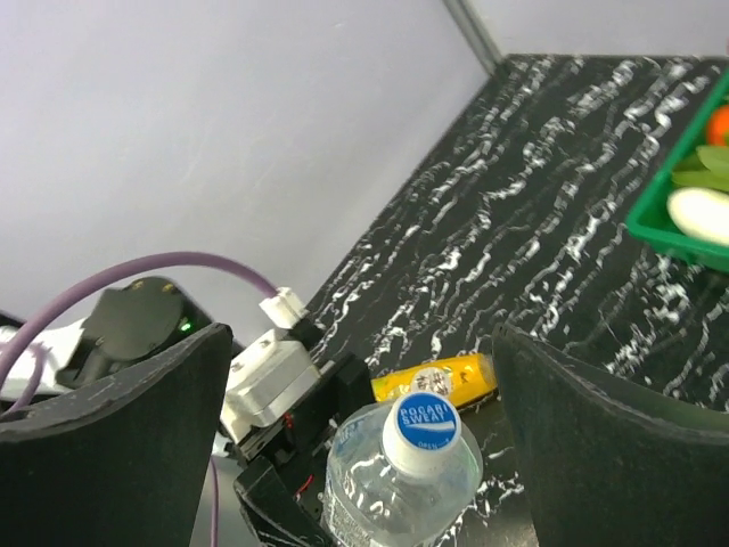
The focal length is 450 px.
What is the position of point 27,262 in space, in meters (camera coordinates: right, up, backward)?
(-0.533, 0.024, -0.689)

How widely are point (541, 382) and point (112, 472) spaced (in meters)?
0.09

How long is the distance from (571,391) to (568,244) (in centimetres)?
54.1

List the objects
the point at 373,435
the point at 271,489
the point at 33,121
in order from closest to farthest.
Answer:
the point at 373,435
the point at 271,489
the point at 33,121

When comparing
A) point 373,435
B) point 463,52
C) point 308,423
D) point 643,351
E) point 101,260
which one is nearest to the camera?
point 373,435

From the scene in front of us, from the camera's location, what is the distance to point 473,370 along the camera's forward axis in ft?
1.72

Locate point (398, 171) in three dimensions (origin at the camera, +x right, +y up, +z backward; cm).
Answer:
(5.9, 21.5, -89.9)

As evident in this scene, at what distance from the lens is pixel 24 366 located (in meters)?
0.38

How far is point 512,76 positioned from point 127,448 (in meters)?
0.91

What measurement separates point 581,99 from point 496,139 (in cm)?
14.4

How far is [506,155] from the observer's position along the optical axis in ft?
2.42

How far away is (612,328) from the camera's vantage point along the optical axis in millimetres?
494

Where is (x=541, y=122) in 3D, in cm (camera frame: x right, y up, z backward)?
(28.2, 25.4, -72.3)

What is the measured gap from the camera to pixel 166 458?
0.10m

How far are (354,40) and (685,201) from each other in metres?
0.58

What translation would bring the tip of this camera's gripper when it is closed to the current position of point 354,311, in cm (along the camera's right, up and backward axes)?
(-2.3, -3.9, -64.1)

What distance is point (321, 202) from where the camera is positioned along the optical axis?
34.16 inches

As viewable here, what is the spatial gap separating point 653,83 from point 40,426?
2.534 ft

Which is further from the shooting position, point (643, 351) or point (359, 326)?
point (359, 326)

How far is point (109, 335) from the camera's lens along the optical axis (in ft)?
0.87

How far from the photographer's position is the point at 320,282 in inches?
36.68

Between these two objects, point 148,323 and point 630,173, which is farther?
point 630,173

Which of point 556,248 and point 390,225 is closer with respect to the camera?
point 556,248

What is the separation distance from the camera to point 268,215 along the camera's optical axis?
0.83 metres

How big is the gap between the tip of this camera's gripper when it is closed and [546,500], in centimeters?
7.1

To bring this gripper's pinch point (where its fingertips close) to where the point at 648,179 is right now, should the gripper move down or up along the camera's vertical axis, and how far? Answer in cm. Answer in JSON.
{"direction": "up", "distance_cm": 14.3}

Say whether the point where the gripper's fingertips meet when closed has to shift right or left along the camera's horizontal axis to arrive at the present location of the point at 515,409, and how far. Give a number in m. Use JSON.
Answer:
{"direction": "right", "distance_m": 0.043}
